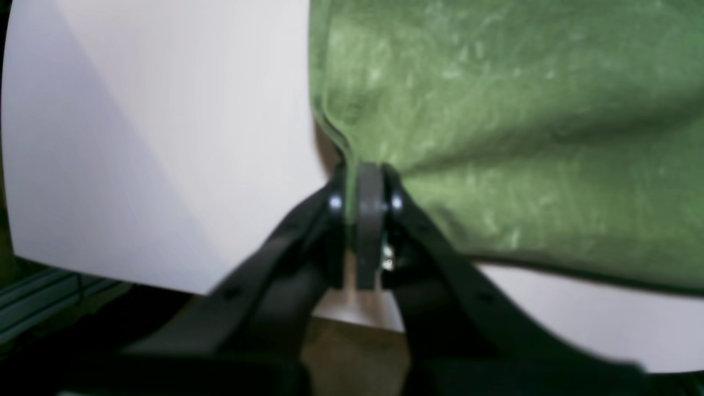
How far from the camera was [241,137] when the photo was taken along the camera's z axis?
14.9 centimetres

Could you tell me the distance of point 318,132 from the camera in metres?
0.141

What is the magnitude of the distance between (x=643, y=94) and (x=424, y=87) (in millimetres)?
84

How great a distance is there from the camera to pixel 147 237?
0.566ft

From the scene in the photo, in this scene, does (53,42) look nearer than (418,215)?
No

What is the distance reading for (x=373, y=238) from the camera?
96 mm

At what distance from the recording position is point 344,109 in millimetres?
125

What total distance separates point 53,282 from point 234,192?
426mm

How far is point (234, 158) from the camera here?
152mm

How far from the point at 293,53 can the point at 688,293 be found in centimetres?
21.0

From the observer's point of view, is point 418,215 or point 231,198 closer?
point 418,215

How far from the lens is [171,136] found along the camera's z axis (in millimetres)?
157

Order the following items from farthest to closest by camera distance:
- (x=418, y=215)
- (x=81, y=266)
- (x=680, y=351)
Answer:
(x=81, y=266) > (x=680, y=351) > (x=418, y=215)

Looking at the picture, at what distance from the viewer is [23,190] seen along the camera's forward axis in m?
0.187

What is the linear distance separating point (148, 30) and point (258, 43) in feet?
0.201

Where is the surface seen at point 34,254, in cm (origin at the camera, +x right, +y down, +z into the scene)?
(-21.6, 3.6, 19.6)

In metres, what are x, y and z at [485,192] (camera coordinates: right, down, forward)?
(0.056, -0.004, 0.130)
